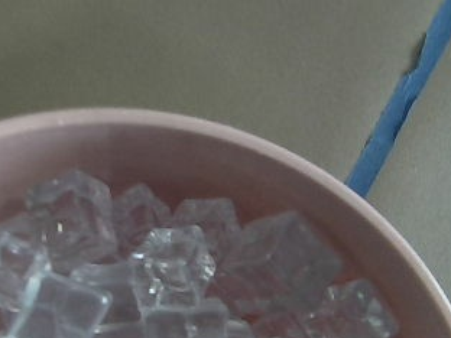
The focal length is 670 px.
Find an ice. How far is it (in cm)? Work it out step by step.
Position in the image: (62, 309)
Edges: (22, 308), (90, 337)
Size in the image = √((90 - 22)² + (337 - 308)²) = 74 px
Physical size ≈ 2.1 cm
Depth = focal length · physical size / size in the image = 670 · 2.1 / 74 = 19.0 cm
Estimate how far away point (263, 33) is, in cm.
26.2
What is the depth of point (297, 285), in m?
0.194
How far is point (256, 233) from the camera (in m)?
0.202
